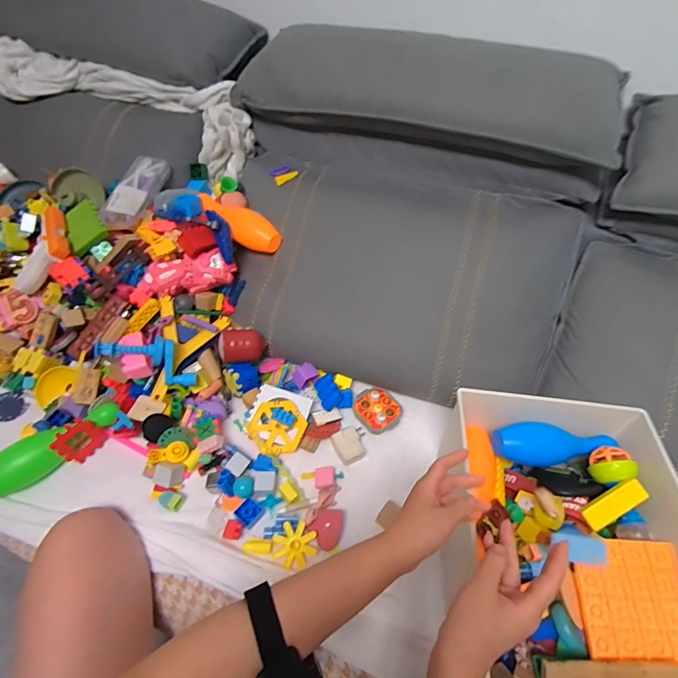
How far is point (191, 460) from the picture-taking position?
631mm

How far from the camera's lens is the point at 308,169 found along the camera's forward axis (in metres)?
0.80

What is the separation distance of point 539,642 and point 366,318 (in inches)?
21.81

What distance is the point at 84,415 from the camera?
66.2 cm

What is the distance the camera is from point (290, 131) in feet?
2.59

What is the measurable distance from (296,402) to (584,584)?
0.49 m

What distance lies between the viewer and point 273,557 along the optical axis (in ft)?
1.82

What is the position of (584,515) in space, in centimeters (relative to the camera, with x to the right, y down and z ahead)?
(34.3, 24.6, 51.0)

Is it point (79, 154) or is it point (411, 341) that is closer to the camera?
point (411, 341)

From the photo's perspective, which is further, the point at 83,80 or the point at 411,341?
the point at 83,80

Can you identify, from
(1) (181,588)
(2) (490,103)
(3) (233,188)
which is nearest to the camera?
(1) (181,588)

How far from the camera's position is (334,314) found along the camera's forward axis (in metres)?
0.76

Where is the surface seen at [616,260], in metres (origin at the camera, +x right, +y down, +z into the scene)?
(0.526, -0.149, 0.690)

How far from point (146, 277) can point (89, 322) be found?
0.399 feet

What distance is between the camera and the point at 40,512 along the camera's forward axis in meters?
0.63

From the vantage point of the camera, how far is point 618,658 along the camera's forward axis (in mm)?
410

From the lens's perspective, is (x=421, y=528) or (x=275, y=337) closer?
(x=421, y=528)

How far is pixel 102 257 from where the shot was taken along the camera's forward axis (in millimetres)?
732

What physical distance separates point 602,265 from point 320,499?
668 millimetres

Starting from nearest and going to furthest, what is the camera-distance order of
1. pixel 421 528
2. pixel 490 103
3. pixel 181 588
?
pixel 421 528 < pixel 181 588 < pixel 490 103

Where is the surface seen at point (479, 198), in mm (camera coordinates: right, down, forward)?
(270, -269, 716)

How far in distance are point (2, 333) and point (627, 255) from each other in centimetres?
115.9

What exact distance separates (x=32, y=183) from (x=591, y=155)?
1101 millimetres
